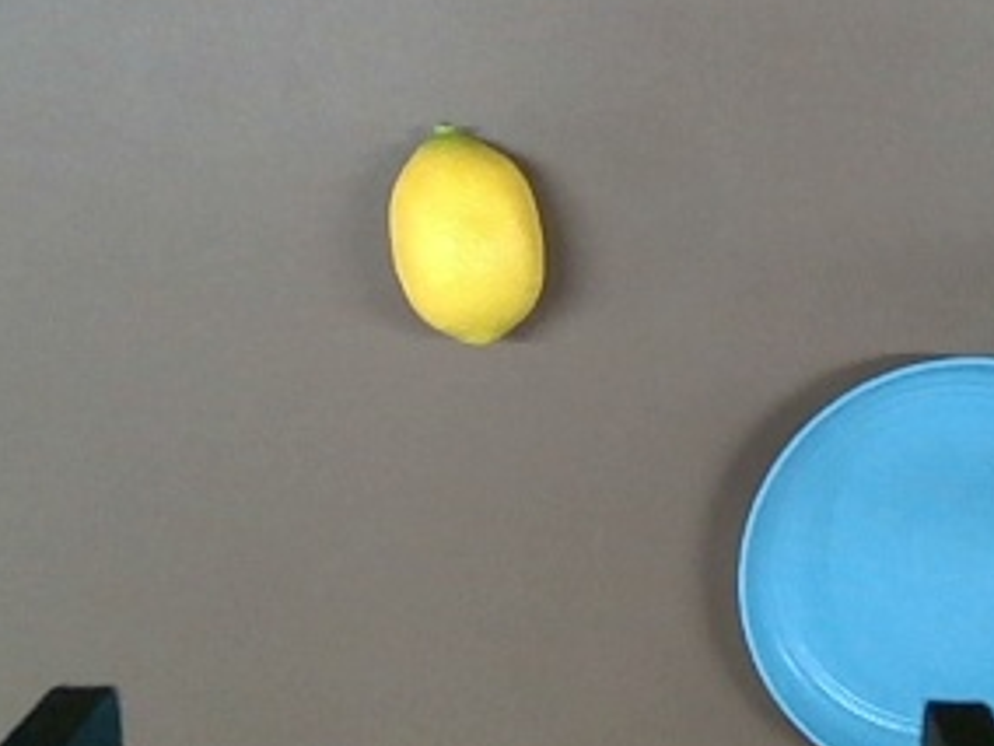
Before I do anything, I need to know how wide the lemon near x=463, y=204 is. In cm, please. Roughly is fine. About 6 centimeters across.
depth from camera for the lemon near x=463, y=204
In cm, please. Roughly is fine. Looks like 55 centimeters.
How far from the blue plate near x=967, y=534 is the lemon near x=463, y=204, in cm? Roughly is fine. That's roughly 27 centimeters.
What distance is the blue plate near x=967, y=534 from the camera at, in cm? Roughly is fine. I'd estimate 61 centimeters.
